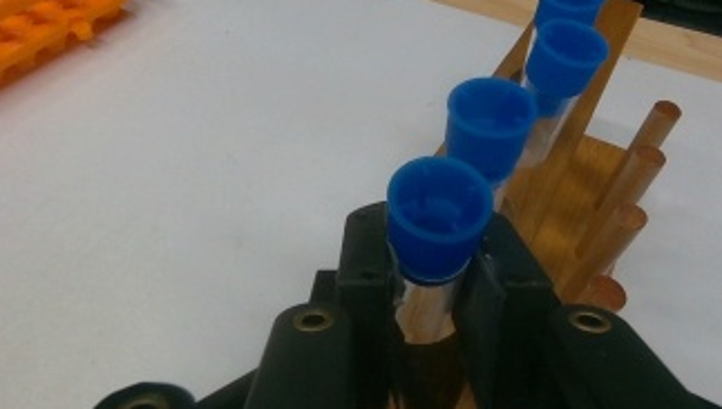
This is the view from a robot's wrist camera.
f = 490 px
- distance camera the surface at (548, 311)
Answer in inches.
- ~2.9in
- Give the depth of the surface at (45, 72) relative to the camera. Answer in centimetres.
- ~31.4cm
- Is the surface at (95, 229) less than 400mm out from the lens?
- Yes
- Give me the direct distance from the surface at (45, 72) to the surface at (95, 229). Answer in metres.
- ~0.145m
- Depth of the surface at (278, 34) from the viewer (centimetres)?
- ~33.8cm
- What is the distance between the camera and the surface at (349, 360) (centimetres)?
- ~6.3cm
